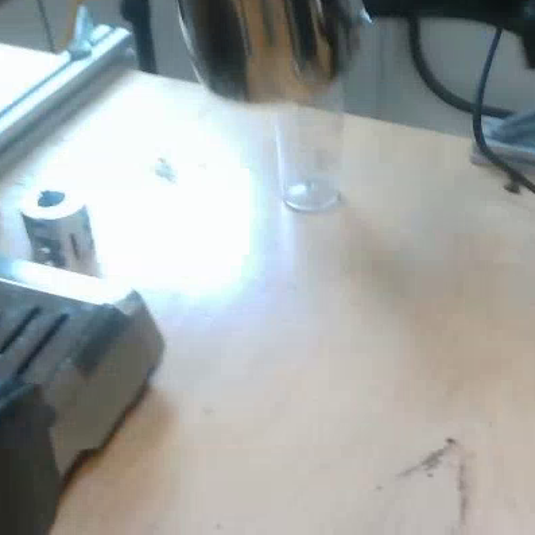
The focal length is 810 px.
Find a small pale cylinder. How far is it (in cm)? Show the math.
Position in the image: (61, 224)
Edge pixels: (29, 240), (91, 229)
Size in pixels = sqrt((91 - 29)^2 + (240 - 229)^2) = 63 px
True size ≈ 3.8 cm
Distance from the camera = focal length * true size / size in pixels = 810 * 3.8 / 63 = 48.9 cm
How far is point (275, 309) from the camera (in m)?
0.506
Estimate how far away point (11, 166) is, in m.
0.618
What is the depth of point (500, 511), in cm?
40.1
